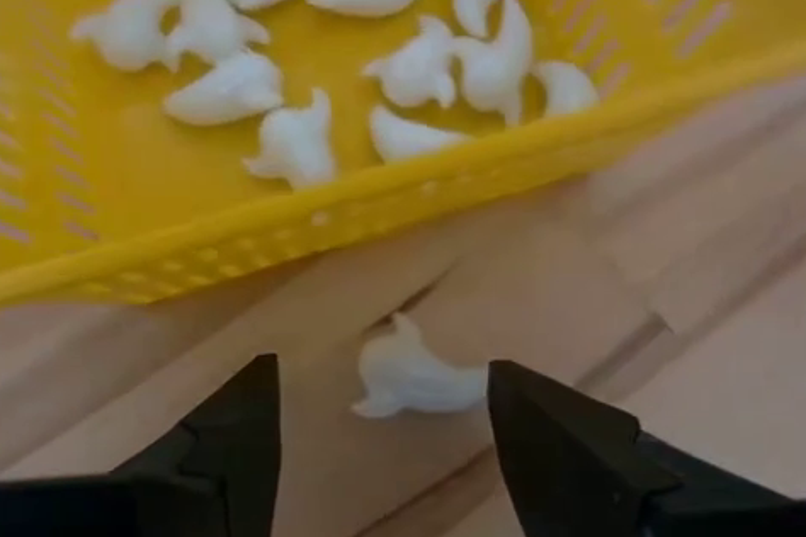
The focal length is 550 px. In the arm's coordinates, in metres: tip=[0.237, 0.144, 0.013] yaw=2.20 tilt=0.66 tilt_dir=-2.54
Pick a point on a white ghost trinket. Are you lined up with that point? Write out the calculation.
White ghost trinket: at (414, 373)
Where the gripper would land if it went straight down: (404, 399)
Gap right in the picture ≈ 0.002 m
Gap up in the picture ≈ 0.006 m
Picture right, in the arm's axes = (cos(yaw), sin(yaw)) = (cos(2.20), sin(2.20)) = (-0.589, 0.808)
Picture up, in the arm's axes = (-sin(yaw), cos(yaw)) = (-0.808, -0.589)
Move = gap right × picture right + gap up × picture up = 0.002 × (-0.589, 0.808) + 0.006 × (-0.808, -0.589) = (-0.006, -0.002) m
New position = tip + move = (0.237, 0.144) + (-0.006, -0.002) = (0.231, 0.142) m
Distance to move = √((-0.006)² + (-0.002)²) = 0.006 m
Lined up (within 0.02 m)? 0.006 < 0.02, so yes
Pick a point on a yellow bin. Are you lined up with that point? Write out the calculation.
Yellow bin: at (157, 255)
Where the gripper would land if it went straight down: (404, 399)
Gap right in the picture ≈ -0.040 m
Gap up in the picture ≈ 0.014 m
Picture right, in the arm's axes = (cos(yaw), sin(yaw)) = (cos(2.20), sin(2.20)) = (-0.589, 0.808)
Picture up, in the arm's axes = (-sin(yaw), cos(yaw)) = (-0.808, -0.589)
Move = gap right × picture right + gap up × picture up = -0.040 × (-0.589, 0.808) + 0.014 × (-0.808, -0.589) = (0.012, -0.041) m
New position = tip + move = (0.237, 0.144) + (0.012, -0.041) = (0.249, 0.103) m
Distance to move = √(0.012² + (-0.041)²) = 0.043 m
Lined up (within 0.02 m)? 0.043 ≥ 0.02, so no
